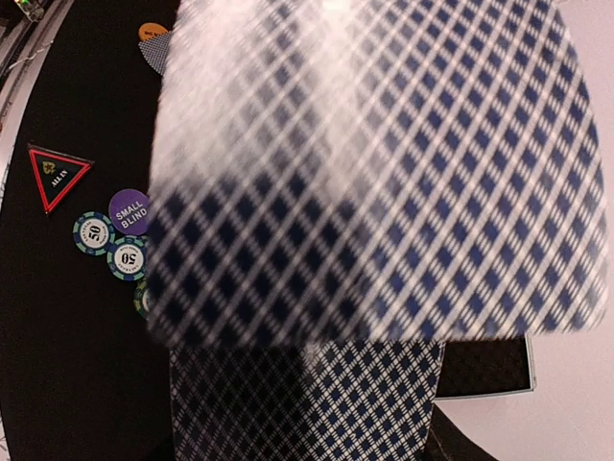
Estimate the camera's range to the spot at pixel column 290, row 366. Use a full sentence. The spot at pixel column 290, row 366 lies at roughly 2.4 inches from the camera.
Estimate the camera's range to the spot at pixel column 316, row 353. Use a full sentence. The spot at pixel column 316, row 353 lies at roughly 2.5 inches from the camera.
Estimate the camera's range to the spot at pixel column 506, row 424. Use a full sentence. The spot at pixel column 506, row 424 lies at roughly 18.5 inches from the camera.
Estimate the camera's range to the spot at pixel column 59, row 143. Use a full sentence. The spot at pixel column 59, row 143 lies at roughly 9.2 inches from the camera.
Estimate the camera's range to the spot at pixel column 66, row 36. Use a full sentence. The spot at pixel column 66, row 36 lies at roughly 9.8 inches from the camera.
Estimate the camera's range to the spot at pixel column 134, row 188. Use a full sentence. The spot at pixel column 134, row 188 lies at roughly 11.2 inches from the camera.
